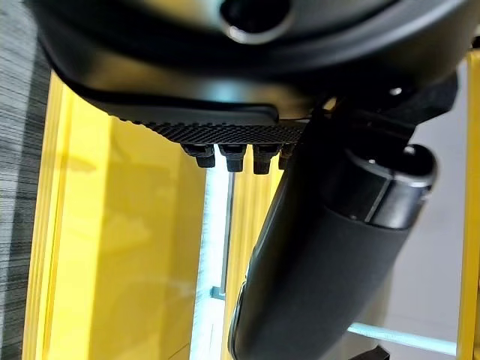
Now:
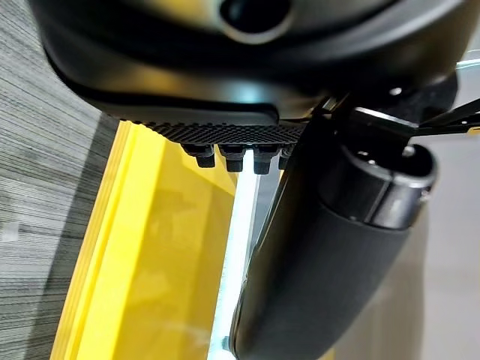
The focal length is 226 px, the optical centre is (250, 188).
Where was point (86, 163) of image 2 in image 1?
[28, 113]
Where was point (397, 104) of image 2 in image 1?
on the gripper
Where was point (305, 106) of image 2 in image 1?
on the gripper
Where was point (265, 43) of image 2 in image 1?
on the gripper
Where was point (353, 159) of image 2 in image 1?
on the gripper
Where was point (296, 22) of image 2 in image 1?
on the gripper
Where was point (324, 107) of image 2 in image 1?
on the gripper
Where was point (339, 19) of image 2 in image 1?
on the gripper
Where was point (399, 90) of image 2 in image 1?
on the gripper
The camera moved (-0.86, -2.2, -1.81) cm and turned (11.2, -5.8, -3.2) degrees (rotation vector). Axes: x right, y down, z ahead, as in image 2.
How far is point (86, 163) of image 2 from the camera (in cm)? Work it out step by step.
Match in image 1: (28, 113)
Lens distortion: small
Without the rotation = (28, 113) rotated by (-11.2, 5.8, 3.2) degrees = (80, 154)
Shift in y = 154 - 163 = -9 px, too small to triangulate
Depth ≈ 61.9 cm
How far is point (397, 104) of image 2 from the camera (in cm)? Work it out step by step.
Match in image 1: it moves with the camera, so can't triangulate
Depth ≈ 5.2 cm
